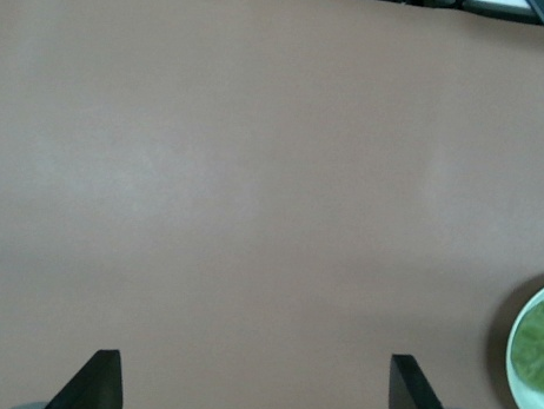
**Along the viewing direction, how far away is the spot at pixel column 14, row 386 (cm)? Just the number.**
54.3

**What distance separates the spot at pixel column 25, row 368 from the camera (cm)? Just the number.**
54.4

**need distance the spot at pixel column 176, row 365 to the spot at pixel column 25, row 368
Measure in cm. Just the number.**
18.0

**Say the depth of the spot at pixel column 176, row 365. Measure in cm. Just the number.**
53.4

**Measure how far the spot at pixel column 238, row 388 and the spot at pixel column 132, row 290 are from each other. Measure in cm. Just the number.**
16.8

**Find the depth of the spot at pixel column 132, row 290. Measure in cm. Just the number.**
54.1

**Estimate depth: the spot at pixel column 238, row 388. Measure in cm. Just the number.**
53.0

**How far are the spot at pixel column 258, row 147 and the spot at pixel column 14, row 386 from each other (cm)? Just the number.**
40.2

